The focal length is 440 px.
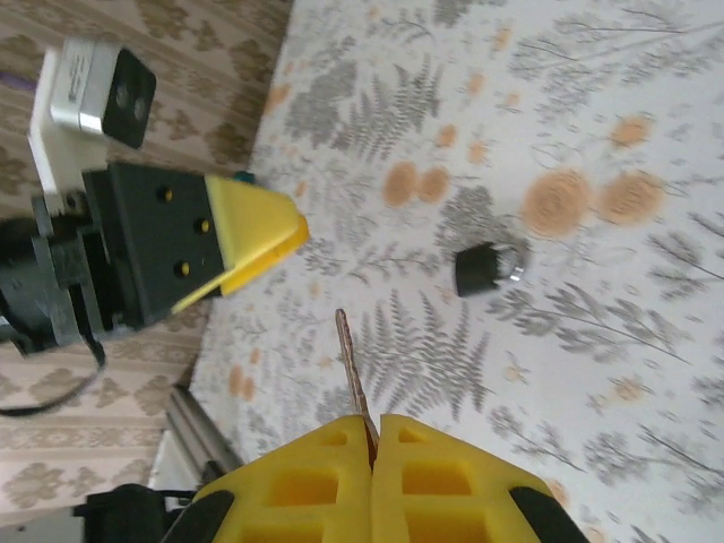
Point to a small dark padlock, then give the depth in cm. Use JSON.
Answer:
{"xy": [489, 269], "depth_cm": 27.6}

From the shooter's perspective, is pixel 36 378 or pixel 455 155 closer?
pixel 455 155

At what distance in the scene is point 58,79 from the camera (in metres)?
0.188

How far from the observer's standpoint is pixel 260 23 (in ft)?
2.357

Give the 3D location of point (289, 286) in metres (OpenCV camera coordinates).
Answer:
(-0.085, 0.017, 0.492)

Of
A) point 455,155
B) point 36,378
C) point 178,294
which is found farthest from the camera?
point 36,378

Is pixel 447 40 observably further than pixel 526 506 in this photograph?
Yes

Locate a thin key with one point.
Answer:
(354,373)

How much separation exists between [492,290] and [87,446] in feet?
2.250

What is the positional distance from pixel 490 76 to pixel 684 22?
0.123 m

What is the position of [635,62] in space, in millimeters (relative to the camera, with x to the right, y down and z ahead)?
(150, -116, 242)

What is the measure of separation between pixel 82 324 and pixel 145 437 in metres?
0.654

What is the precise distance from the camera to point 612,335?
223 mm

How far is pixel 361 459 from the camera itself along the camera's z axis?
0.072 meters

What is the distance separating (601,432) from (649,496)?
3.2cm

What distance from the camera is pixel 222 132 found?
28.02 inches

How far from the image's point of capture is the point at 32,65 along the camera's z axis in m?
0.560

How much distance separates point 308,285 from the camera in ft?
1.516

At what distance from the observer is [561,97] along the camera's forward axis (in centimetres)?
27.4
